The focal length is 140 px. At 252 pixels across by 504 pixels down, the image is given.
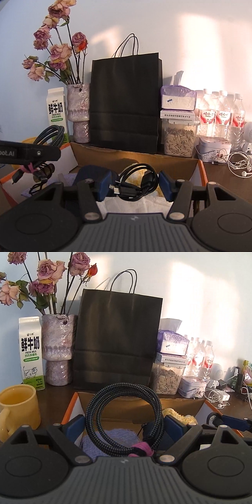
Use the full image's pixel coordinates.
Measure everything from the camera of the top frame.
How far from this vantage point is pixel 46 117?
0.784 metres

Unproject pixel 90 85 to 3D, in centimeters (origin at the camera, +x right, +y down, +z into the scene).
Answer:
(-13.1, -15.3, 51.2)

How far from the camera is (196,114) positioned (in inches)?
18.08

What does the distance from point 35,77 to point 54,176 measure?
388 mm

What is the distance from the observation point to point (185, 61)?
471 mm

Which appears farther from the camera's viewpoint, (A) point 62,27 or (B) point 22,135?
(B) point 22,135

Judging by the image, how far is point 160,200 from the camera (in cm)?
15.9

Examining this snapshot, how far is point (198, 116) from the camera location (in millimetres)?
460

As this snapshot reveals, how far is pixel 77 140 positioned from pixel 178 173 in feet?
1.449

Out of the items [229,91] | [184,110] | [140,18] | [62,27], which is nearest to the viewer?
[184,110]

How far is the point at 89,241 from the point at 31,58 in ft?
2.415

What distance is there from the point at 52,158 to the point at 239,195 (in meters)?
0.366

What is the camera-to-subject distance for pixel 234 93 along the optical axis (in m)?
0.412

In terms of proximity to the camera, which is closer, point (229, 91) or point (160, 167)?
point (160, 167)

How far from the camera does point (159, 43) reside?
0.489m

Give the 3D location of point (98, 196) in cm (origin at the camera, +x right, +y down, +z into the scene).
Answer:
(-1.8, 4.5, 8.4)

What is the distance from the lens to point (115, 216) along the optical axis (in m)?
0.052
